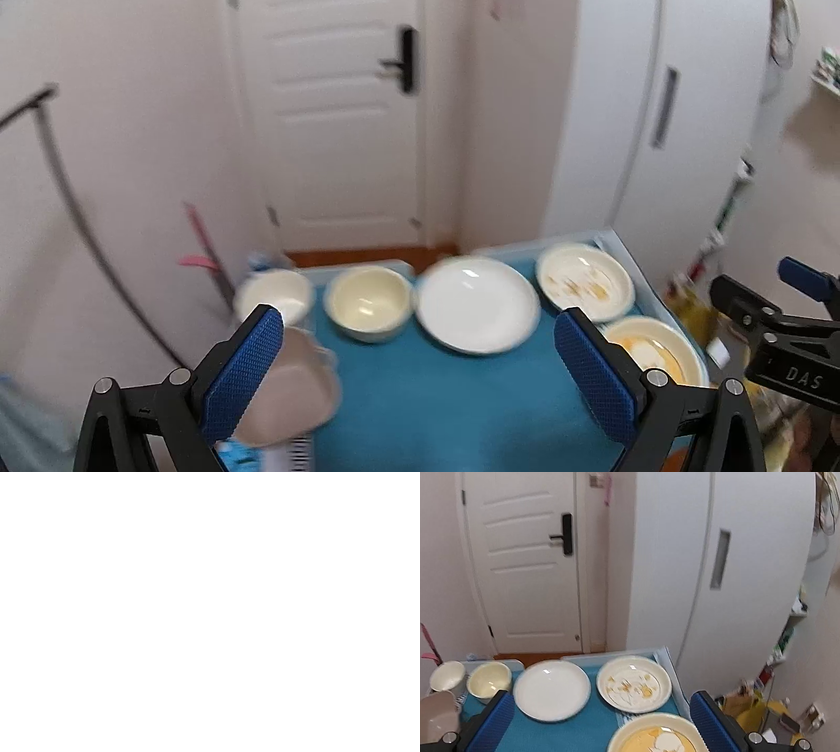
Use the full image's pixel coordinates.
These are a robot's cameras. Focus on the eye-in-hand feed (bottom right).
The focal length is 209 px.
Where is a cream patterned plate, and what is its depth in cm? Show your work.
Pixel: (633, 684)
Opposite edges: (596, 679), (672, 690)
Apparent span = sqrt((672 - 596)^2 + (690 - 679)^2) = 77 px
True span: about 19.1 cm
Depth = focal length * true span / apparent span = 209 * 19.1 / 77 = 51.8 cm
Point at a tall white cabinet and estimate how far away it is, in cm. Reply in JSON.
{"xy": [718, 538], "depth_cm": 50.8}
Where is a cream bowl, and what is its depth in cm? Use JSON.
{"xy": [488, 682], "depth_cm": 49.9}
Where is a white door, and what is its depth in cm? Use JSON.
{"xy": [529, 538], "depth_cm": 122.4}
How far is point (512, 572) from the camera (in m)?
1.353
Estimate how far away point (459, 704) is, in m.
0.434
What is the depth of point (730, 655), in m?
0.813
